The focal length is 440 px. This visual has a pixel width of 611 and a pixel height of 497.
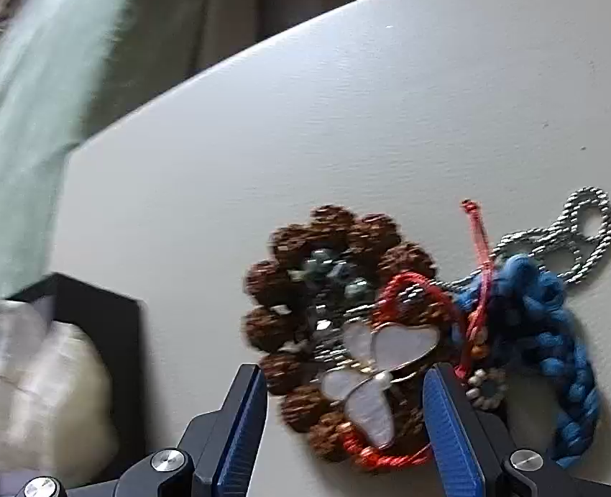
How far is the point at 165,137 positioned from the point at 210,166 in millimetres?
58

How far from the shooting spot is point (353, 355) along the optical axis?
136 millimetres

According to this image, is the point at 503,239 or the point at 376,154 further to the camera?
the point at 376,154

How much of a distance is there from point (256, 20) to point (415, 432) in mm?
930

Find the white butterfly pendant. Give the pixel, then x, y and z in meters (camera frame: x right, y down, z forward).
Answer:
[377, 367], at (0.021, 0.036, 0.130)

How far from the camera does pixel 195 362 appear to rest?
0.672 ft

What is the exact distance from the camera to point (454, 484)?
0.252ft

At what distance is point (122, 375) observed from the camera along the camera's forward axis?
20.6 centimetres

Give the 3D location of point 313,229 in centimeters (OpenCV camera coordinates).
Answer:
(0.3, -0.7, 16.7)

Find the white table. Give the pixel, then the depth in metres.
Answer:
(585, 93), 0.151 metres

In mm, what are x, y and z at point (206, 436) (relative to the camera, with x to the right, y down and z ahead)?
(-22, 40, 87)

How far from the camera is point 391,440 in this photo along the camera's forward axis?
12.2cm

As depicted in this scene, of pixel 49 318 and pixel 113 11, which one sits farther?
pixel 113 11

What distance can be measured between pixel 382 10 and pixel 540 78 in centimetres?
10.4

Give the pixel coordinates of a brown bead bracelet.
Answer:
(283,280)

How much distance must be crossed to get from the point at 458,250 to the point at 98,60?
451 millimetres

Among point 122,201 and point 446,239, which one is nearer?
point 446,239

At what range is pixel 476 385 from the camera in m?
0.12

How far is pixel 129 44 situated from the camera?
472 mm

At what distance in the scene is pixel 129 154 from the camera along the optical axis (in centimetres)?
29.4
